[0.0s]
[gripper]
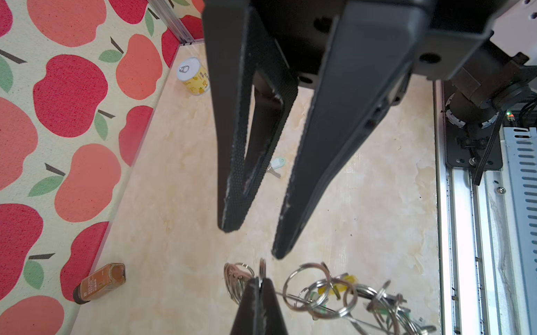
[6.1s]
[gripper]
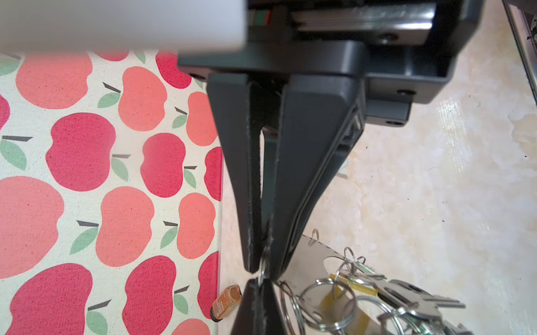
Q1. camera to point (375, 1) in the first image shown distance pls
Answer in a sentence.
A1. I'd say 2.4 inches.

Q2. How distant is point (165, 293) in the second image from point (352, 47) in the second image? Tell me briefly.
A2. Roughly 29.6 inches.

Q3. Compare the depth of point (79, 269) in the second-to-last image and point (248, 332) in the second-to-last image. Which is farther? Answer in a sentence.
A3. I think point (79, 269) in the second-to-last image.

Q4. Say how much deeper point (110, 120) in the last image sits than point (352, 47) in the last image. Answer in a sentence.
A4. The gap is 21.4 inches.

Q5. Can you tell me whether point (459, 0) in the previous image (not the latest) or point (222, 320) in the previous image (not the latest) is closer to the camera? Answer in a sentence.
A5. I'd say point (459, 0) in the previous image (not the latest).

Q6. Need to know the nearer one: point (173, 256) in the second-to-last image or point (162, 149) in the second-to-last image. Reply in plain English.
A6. Point (173, 256) in the second-to-last image, by the look of it.

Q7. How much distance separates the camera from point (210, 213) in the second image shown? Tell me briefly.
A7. 30.9 inches from the camera.

